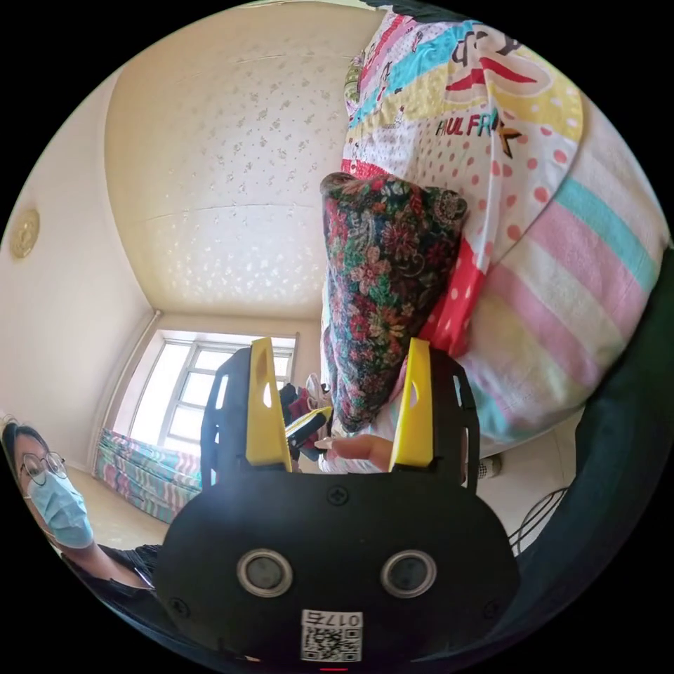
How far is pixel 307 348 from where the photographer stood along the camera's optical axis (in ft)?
7.541

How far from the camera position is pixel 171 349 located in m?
2.254

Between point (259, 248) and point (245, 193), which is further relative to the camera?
point (259, 248)

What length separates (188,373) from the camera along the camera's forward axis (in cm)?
208.8

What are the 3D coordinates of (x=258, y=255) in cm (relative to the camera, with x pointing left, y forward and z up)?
(78.9, 180.1, 89.7)

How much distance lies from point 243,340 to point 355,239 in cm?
255.5

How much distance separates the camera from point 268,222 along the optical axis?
1543 millimetres

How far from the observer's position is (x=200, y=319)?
232.8cm

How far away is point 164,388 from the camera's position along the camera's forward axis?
6.146 feet

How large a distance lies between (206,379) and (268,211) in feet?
6.593

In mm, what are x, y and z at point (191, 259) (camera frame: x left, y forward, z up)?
(1628, 1738, 942)

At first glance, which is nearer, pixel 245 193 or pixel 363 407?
pixel 363 407

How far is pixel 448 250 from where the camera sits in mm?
127

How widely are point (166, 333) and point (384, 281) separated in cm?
320.7

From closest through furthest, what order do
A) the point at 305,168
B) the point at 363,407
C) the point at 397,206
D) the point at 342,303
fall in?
the point at 397,206, the point at 342,303, the point at 363,407, the point at 305,168

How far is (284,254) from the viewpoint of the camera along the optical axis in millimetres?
1822

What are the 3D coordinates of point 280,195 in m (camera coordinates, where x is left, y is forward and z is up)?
(0.473, 1.356, 1.254)

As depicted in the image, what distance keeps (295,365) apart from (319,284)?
0.940 meters

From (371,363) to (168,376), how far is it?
2884 mm

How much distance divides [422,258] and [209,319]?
287.3 centimetres

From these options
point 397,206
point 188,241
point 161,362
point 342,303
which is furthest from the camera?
point 161,362

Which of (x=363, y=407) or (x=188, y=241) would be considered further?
(x=188, y=241)

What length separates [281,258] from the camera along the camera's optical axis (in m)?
1.852
